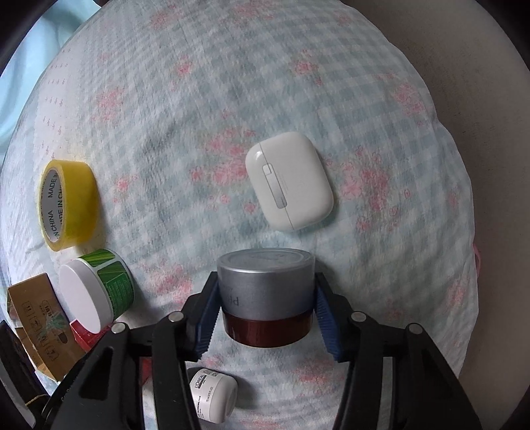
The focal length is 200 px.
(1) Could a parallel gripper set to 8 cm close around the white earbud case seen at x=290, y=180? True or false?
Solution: true
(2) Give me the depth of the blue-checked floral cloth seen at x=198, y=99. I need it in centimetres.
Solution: Roughly 12.3 cm from the viewpoint.
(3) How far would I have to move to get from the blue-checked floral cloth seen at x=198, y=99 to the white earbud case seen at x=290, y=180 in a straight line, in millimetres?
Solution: Best guess: 94 mm.
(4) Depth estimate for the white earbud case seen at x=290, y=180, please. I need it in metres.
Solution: It's about 0.110 m away.
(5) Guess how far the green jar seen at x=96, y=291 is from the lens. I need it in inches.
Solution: About 4.4 in.
